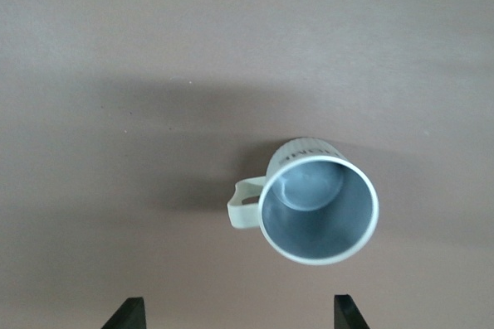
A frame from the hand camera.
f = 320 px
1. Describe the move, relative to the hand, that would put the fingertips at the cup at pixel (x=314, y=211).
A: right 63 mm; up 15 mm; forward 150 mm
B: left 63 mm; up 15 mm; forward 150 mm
A
